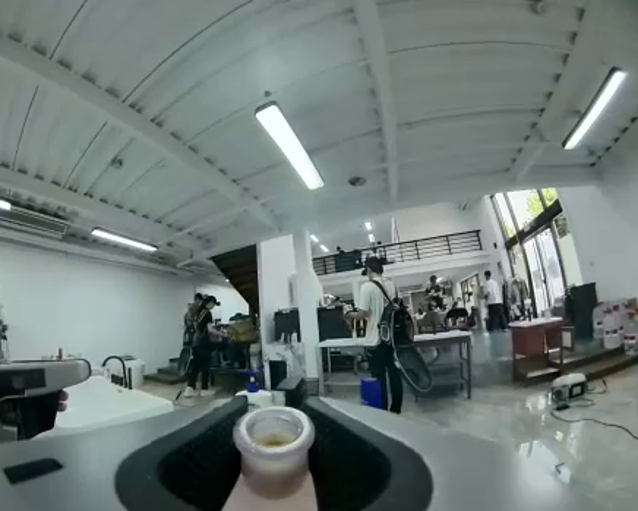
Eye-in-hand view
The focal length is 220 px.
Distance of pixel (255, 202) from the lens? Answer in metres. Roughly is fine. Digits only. 3.2
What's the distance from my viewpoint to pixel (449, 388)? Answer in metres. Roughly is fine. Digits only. 2.7
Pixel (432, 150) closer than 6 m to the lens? yes
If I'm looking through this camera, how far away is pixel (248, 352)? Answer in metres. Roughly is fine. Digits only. 3.6
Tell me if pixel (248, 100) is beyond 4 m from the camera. no
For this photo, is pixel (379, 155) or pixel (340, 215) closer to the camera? pixel (379, 155)
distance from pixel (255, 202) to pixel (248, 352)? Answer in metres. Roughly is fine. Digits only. 2.6
